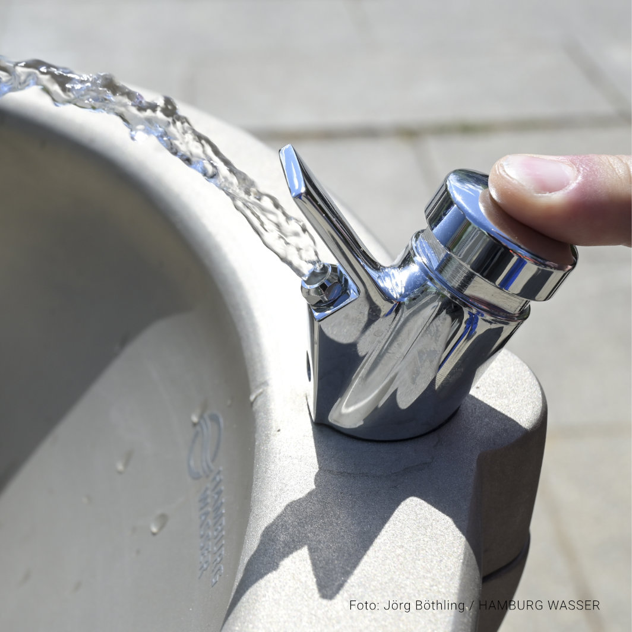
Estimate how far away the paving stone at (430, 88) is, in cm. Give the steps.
Edge pixels: (193, 96), (587, 77)
Actual size ≈ 31.6 cm
Size in the image = √((587 − 193)² + (96 − 77)²) = 394 px
Focal length ≈ 2170 px
Depth = focal length × actual size ÷ size in the image = 2170 × 31.6 ÷ 394 = 174.0 cm
